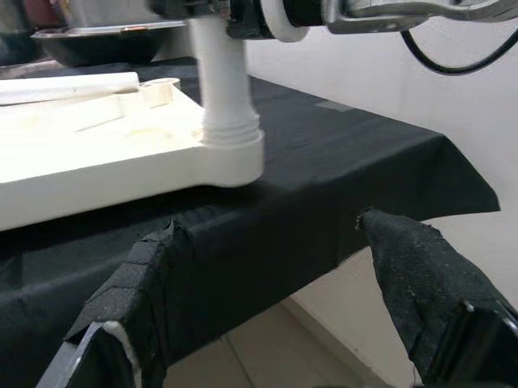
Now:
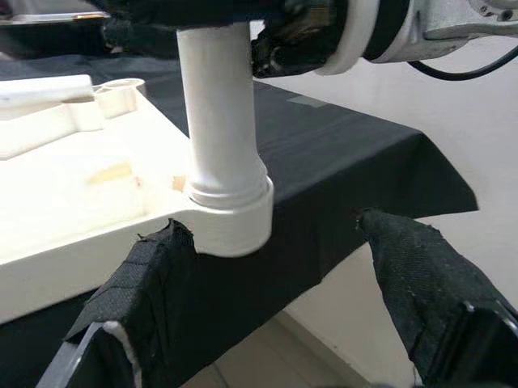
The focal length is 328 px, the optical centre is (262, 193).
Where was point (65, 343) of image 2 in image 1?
on the gripper
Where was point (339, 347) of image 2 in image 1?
[360, 349]
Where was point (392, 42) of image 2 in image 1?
moved
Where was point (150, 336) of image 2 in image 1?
on the gripper
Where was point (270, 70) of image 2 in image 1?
moved
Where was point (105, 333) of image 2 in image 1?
on the gripper
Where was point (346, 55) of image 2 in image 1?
moved
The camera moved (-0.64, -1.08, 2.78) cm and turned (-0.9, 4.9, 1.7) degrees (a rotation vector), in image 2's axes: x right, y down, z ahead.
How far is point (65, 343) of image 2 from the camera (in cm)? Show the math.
Same point in image 1: it moves with the camera, so can't triangulate
Depth ~ 6.0 cm
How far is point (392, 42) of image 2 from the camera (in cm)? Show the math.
Same point in image 1: it moved, so can't triangulate
Depth ~ 16.3 cm
